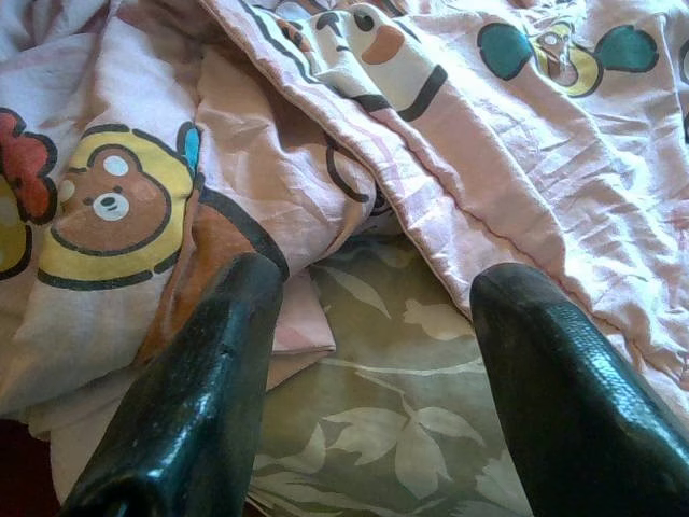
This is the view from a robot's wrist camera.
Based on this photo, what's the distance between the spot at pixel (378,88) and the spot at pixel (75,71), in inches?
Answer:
~6.7 inches.
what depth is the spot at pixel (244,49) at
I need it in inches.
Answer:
~9.1 inches.
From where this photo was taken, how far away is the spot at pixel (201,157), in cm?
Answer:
~21.3 centimetres.
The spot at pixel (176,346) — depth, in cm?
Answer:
~6.5 centimetres.
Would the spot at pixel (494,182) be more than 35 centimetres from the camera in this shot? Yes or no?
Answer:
No.
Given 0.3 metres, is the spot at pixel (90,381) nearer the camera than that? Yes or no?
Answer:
Yes.
